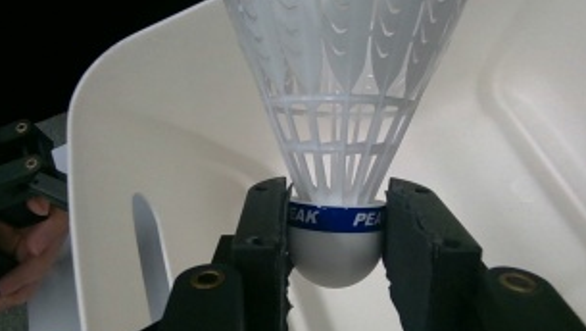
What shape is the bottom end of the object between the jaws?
It is rounded, like a half-sphere.
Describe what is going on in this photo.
A dark two-jawed gripper is holding a white plastic shuttlecock by its base. Behind it is a pale plastic container with a slot in its side. At the left edge, part of a hand is visible beside another dark mechanical part.
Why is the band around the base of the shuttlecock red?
The band isn't red; it is blue with white lettering.
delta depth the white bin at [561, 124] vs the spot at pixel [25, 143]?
0.071 m
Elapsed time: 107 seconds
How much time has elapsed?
107 seconds have elapsed.
